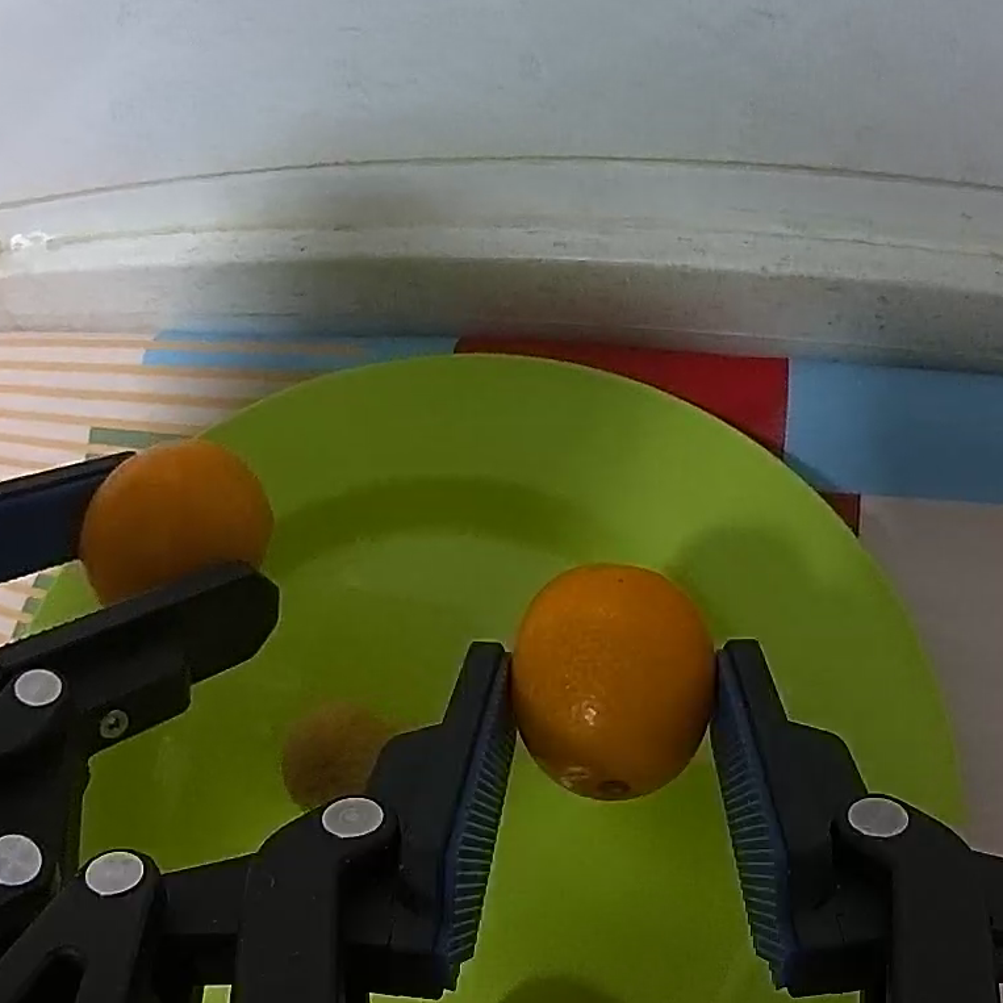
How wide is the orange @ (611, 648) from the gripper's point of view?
about 0.028 metres
